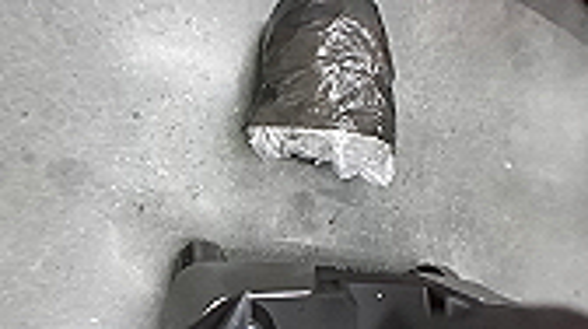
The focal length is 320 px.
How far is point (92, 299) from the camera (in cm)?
58.0
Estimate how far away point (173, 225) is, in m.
0.63
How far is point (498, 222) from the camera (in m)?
1.04
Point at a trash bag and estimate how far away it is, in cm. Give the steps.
Position in the image: (320, 120)
Endpoints: (257, 92), (390, 92)
Span in pixels = 390 - 257 = 133 px
True span ≈ 24.5 cm
Depth = focal length × true span / span in pixels = 320 × 24.5 / 133 = 58.9 cm
